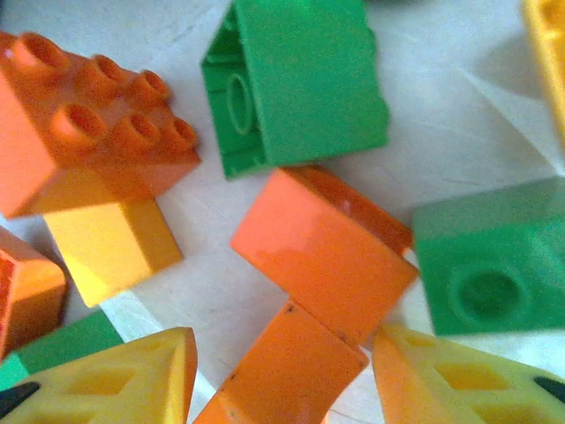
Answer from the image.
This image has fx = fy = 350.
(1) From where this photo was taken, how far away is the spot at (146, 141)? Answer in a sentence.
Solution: The image puts the spot at (146, 141) at a depth of 0.080 meters.
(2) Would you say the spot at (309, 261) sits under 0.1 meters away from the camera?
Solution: Yep
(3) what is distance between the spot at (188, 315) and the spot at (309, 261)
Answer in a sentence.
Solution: Between the spot at (188, 315) and the spot at (309, 261), the distance is 0.068 meters.
